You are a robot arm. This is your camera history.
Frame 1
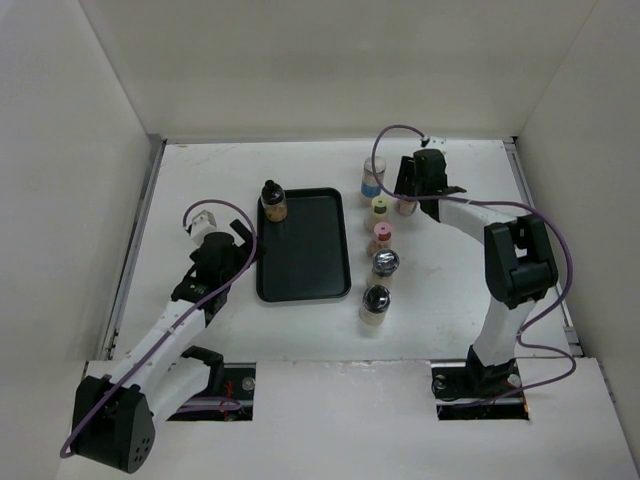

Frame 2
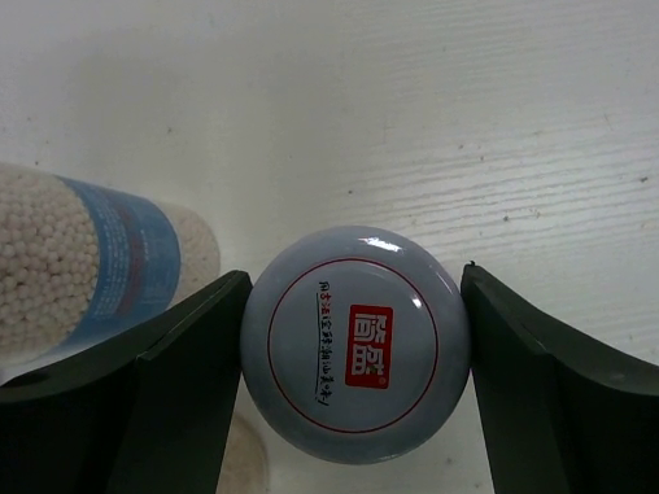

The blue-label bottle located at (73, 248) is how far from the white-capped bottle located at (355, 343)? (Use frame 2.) 8.2cm.
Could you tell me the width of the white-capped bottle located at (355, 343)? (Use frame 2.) 5.7cm.
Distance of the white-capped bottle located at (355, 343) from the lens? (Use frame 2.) 12.3cm.
